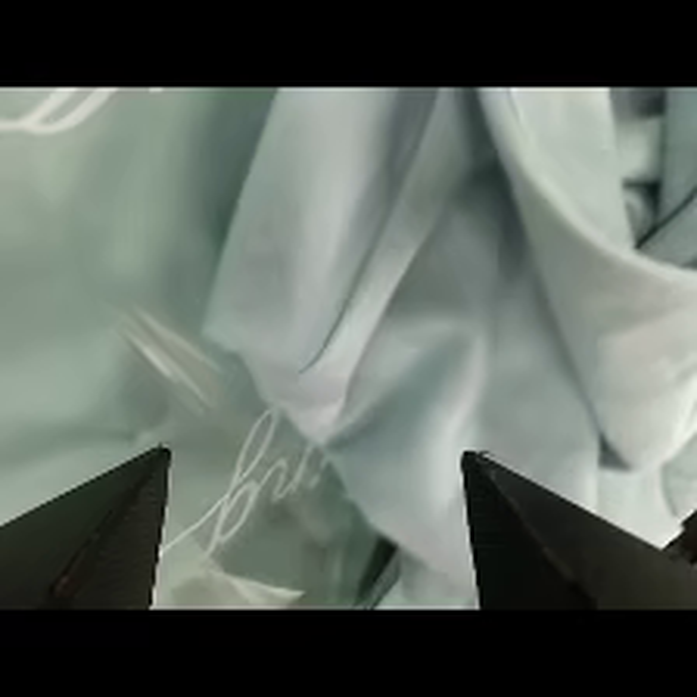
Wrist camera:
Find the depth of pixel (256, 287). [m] around 0.176 meters
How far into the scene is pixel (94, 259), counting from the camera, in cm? around 14.5 centimeters
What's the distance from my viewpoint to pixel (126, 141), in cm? around 13.9 centimeters
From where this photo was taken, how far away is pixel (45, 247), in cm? around 13.7 centimeters
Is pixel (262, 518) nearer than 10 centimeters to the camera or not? no
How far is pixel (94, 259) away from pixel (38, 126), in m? around 0.028 meters
